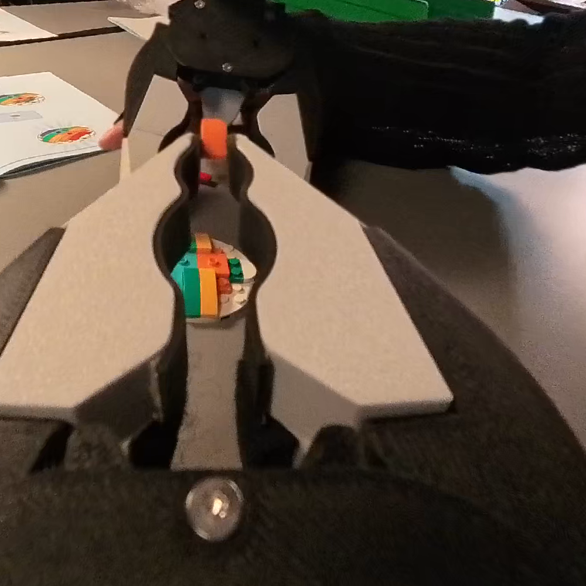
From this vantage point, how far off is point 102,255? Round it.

The distance from the camera to point 102,255 comes out to 8 centimetres.

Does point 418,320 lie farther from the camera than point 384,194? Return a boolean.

False

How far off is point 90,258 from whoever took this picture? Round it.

From where the picture was taken, point 90,258 is about 8 centimetres away.

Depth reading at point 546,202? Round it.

In this image, the depth of point 546,202 is roughly 41 centimetres.

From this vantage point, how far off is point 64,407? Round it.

The camera is separated from point 64,407 by 6 centimetres.

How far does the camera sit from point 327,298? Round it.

From where the picture was taken, point 327,298 is about 8 centimetres away.

